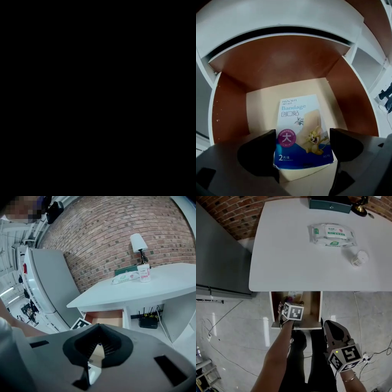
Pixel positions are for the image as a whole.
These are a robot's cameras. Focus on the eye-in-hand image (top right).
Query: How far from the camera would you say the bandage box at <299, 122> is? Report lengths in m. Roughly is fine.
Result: around 0.10 m
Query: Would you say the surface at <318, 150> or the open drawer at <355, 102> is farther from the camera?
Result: the open drawer at <355, 102>
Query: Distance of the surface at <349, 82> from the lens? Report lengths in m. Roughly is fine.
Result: around 0.12 m
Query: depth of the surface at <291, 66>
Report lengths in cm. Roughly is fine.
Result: around 14 cm
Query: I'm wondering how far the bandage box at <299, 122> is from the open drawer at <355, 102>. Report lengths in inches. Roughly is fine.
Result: around 6 in
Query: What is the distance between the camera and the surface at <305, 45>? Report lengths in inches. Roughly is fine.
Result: around 4 in
